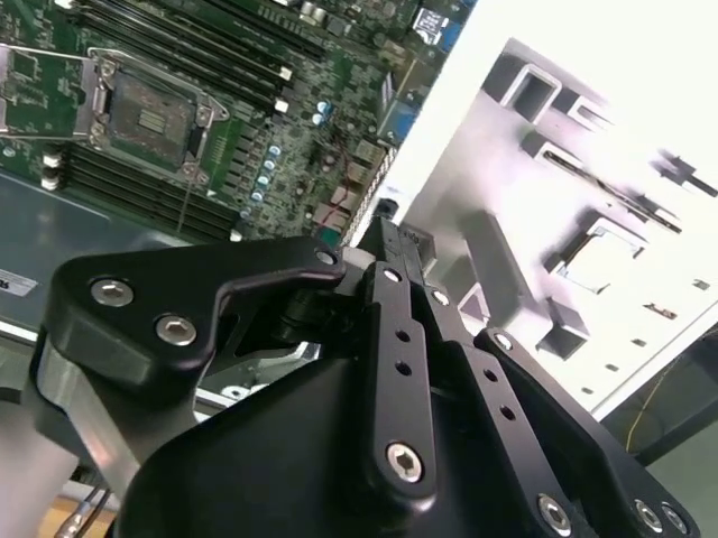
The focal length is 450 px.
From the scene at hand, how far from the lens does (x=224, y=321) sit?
0.094m

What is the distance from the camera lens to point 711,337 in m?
1.436

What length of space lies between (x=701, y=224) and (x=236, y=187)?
0.397 m

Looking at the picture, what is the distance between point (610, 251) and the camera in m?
0.374

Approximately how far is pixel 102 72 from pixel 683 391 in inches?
77.77

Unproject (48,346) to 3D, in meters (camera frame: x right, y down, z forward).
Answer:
(-0.051, 0.013, 0.073)

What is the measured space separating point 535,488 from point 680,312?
46.2 centimetres

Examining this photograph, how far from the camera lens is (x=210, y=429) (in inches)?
2.55

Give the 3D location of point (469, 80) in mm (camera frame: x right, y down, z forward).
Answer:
(43, -71, 168)

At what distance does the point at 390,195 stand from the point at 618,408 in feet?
5.979

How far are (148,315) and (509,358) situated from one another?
0.278 feet

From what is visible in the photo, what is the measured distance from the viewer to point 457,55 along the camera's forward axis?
0.164 m

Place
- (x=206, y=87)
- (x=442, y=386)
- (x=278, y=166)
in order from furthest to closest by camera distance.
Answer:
(x=278, y=166) → (x=206, y=87) → (x=442, y=386)

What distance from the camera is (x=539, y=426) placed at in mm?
102

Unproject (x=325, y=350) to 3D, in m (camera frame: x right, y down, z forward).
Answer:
(-0.008, 0.022, 0.114)

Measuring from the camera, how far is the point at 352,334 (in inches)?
4.26

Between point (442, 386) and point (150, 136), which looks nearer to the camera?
point (442, 386)

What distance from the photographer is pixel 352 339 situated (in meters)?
0.107

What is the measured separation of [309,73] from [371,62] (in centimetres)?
4.4

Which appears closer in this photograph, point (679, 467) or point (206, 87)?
point (206, 87)

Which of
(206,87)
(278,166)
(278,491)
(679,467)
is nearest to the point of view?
(278,491)

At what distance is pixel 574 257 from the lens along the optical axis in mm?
378

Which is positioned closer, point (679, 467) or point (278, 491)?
point (278, 491)
